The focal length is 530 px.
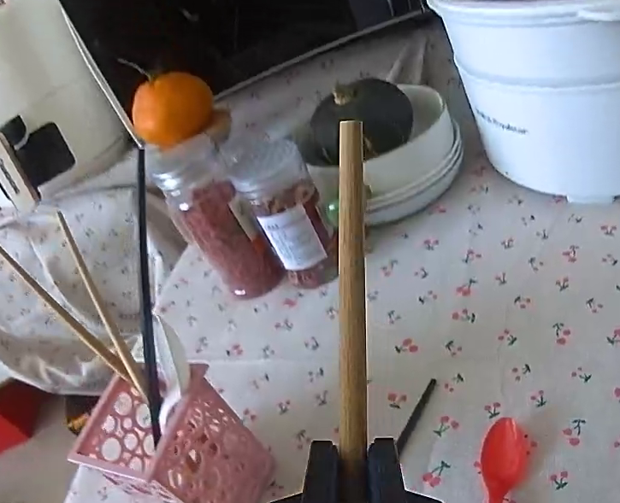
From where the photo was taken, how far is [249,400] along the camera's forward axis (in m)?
0.391

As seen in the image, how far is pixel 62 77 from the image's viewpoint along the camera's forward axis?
63.1 centimetres

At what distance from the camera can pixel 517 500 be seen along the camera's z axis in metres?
0.250

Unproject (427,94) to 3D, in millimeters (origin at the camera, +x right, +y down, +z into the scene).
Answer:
(111, -156, 493)

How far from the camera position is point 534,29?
1.032ft

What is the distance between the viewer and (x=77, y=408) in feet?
2.554

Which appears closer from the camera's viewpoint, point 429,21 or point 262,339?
point 262,339

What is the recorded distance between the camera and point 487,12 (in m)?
0.331

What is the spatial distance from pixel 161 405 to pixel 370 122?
29.8 centimetres

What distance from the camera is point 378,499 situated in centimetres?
9.2

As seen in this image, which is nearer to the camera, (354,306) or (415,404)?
(354,306)

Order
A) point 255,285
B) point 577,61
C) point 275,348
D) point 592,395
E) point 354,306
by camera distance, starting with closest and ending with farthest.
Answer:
point 354,306, point 592,395, point 577,61, point 275,348, point 255,285

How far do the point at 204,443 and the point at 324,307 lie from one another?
0.179 m

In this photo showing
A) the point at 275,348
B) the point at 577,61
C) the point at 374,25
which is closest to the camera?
the point at 577,61

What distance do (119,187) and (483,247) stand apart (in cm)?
47.2

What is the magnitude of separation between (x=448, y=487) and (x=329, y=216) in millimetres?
234

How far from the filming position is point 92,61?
21.72 inches

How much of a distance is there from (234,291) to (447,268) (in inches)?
7.81

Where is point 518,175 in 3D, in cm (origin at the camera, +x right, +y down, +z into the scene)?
(17.8, -6.9, 42.8)

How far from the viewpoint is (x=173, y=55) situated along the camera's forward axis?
568mm

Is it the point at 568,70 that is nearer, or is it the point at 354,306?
the point at 354,306

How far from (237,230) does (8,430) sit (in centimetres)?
88.5

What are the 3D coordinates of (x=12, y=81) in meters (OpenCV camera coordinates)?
(-0.393, -0.235, 0.592)
